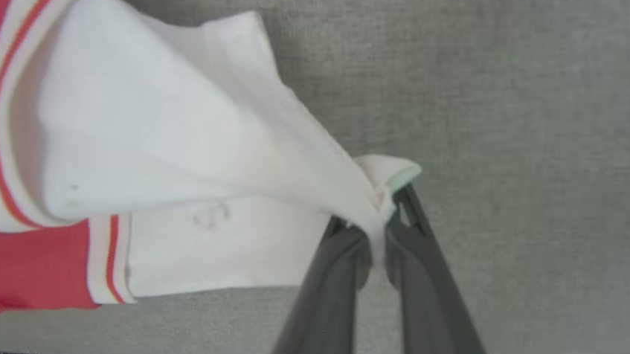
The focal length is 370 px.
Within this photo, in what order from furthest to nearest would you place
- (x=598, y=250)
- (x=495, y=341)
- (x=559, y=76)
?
(x=495, y=341) → (x=598, y=250) → (x=559, y=76)

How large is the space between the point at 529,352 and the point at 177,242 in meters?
0.16

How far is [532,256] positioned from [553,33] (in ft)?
0.29

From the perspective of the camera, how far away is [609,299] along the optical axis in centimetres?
14.0

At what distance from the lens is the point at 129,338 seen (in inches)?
7.78

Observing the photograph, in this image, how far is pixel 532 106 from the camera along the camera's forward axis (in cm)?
11.7

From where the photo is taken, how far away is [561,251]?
13.6cm

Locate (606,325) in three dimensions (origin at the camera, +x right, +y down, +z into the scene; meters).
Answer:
(0.129, 0.067, 0.144)

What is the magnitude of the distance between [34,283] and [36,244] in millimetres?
19

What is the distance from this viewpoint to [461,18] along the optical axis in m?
0.11

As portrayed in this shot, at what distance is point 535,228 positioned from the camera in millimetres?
134

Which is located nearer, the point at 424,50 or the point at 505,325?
the point at 424,50

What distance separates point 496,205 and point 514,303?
49 mm

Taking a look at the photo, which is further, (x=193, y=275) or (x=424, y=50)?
(x=193, y=275)

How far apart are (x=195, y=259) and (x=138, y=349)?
0.09 metres

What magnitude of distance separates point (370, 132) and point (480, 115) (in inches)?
1.56

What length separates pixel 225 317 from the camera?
7.21 inches

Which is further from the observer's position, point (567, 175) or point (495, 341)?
point (495, 341)

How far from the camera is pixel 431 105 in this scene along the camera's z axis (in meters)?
0.12

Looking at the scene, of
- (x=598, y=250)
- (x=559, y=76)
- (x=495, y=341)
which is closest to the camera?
(x=559, y=76)

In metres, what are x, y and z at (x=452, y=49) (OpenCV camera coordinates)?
(0.046, -0.043, 0.114)

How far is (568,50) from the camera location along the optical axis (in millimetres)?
109

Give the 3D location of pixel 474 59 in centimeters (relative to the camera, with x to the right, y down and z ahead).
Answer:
(5.3, -4.0, 11.4)
